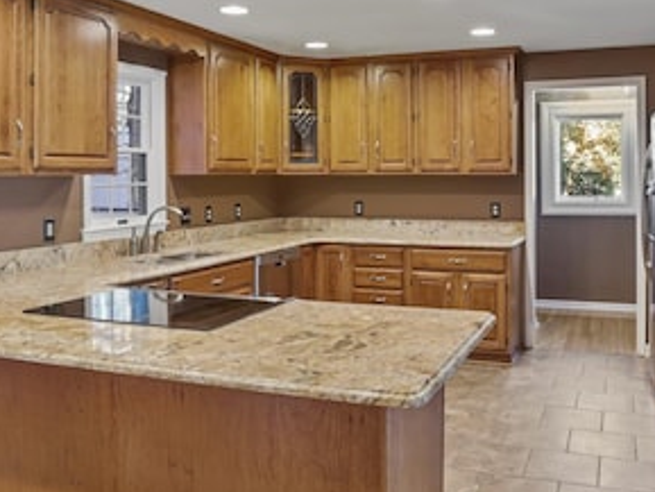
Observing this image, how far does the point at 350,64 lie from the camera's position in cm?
557

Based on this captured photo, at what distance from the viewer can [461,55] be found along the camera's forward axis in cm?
517

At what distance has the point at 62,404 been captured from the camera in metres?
2.43

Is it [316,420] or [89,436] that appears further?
[89,436]

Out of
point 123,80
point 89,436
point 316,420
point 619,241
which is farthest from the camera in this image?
point 619,241

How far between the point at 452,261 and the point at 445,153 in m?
0.87

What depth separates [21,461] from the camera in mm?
2528

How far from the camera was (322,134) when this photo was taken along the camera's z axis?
5722 mm

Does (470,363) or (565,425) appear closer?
(565,425)

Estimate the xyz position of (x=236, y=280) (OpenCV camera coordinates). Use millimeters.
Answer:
(-532, 190, 4368)

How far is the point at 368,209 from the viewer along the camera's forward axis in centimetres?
604

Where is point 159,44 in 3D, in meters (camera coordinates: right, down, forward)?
(-1.00, -1.22, 4.24)

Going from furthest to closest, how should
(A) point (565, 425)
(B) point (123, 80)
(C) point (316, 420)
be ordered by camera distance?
(B) point (123, 80)
(A) point (565, 425)
(C) point (316, 420)

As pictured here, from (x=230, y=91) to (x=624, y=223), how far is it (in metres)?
4.01

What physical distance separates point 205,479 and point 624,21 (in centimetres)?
357

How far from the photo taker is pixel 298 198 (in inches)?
248

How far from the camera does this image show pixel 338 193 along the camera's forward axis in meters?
6.13

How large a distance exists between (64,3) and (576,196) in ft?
16.7

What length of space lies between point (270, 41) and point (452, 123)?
1.49 meters

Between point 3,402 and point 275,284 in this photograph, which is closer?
point 3,402

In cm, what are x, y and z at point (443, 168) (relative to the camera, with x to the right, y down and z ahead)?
(91, -60, 537)

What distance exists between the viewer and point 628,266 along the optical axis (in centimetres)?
660

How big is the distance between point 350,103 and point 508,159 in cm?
137
